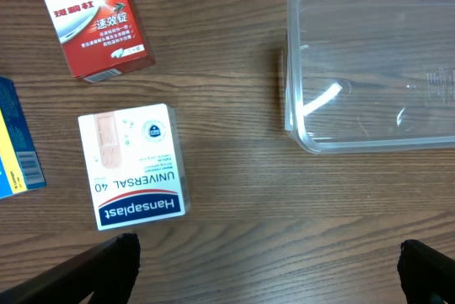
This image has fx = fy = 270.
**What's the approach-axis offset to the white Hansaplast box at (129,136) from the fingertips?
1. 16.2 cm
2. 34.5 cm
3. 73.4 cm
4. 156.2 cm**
1.

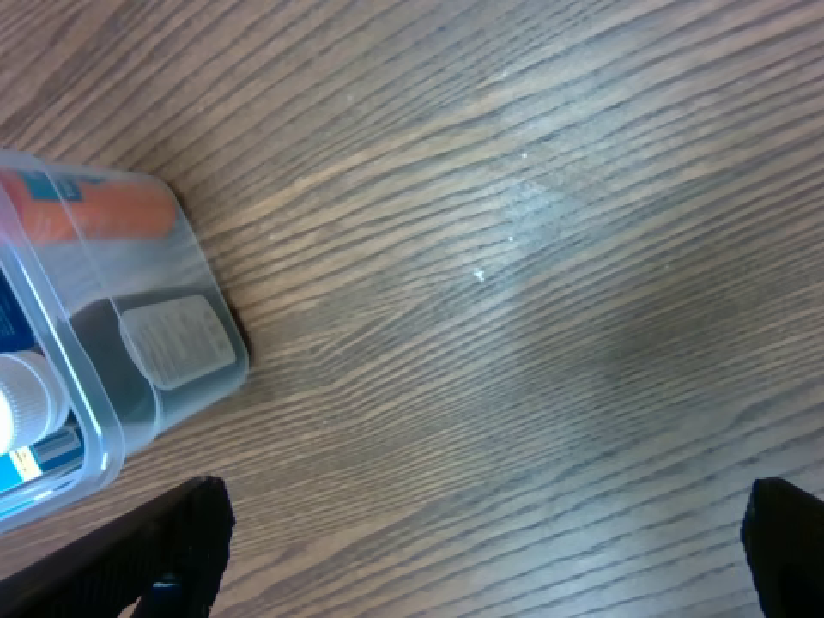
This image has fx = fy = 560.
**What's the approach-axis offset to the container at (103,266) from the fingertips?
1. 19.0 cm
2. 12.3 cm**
2.

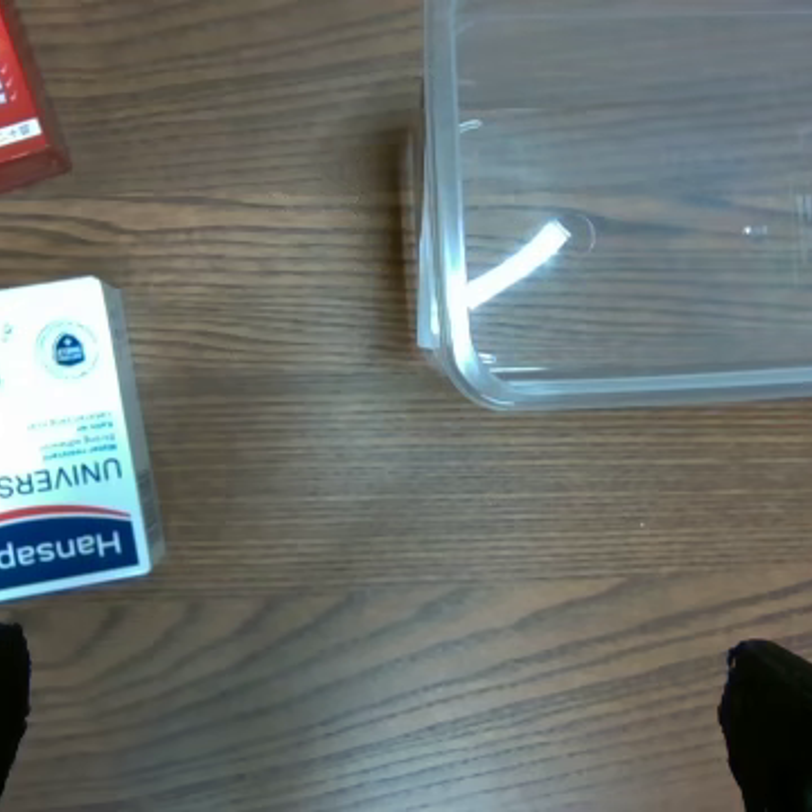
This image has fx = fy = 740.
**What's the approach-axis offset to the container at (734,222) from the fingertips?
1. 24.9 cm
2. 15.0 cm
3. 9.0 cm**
1.

